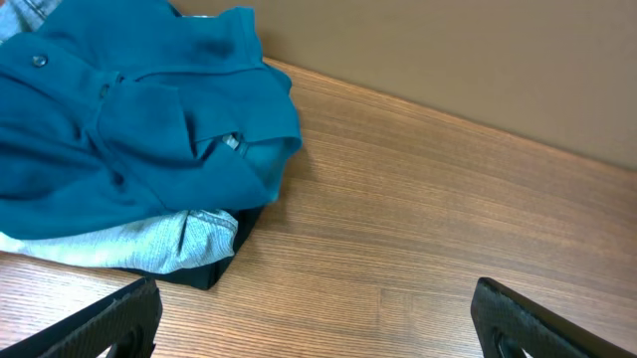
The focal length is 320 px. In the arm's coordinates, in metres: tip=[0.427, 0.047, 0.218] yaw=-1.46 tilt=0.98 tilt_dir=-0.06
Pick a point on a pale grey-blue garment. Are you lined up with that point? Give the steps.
Pale grey-blue garment: at (182, 240)
Going straight down, the gripper lands at: (251, 335)
Error right in the image ≈ -0.066 m
Error up in the image ≈ 0.062 m
Image right, in the arm's axes = (cos(yaw), sin(yaw)) = (cos(-1.46), sin(-1.46)) = (0.111, -0.994)
Image up, in the arm's axes = (-sin(yaw), cos(yaw)) = (0.994, 0.111)
Move = error right × image right + error up × image up = -0.066 × (0.111, -0.994) + 0.062 × (0.994, 0.111) = (0.054, 0.072) m
New position = tip + move = (0.427, 0.047) + (0.054, 0.072) = (0.481, 0.119) m
Length of the move = √(0.054² + 0.072²) = 0.090 m
Lined up (within 0.02 m)? 0.090 ≥ 0.02, so no
